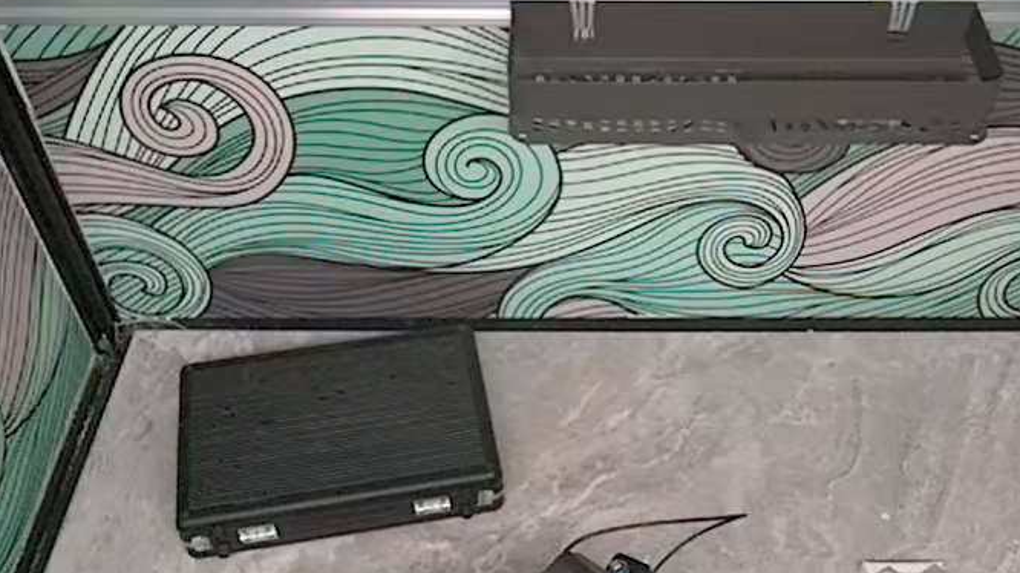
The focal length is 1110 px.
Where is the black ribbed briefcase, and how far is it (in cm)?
(372, 432), 104.7 cm
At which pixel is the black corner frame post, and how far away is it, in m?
(88, 282), 1.204 m
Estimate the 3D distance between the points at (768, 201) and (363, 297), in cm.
45.4
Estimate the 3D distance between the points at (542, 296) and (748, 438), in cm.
28.9
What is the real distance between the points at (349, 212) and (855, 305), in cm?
57.0
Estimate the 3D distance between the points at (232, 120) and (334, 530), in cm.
41.5
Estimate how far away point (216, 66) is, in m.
1.05
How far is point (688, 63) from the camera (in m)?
0.97
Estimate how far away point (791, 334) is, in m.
1.26
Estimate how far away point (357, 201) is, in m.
1.17
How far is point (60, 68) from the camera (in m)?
1.04
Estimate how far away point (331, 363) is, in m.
1.11
